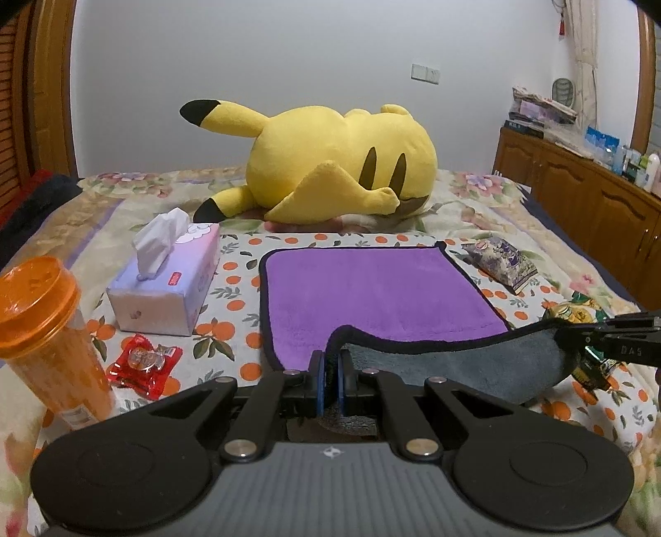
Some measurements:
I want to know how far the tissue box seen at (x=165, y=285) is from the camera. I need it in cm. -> The tissue box seen at (x=165, y=285) sits about 26.4 cm away.
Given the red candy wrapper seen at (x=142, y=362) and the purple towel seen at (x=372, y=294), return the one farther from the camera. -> It would be the purple towel.
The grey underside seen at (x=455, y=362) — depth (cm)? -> The camera is 21.9 cm from the grey underside seen at (x=455, y=362).
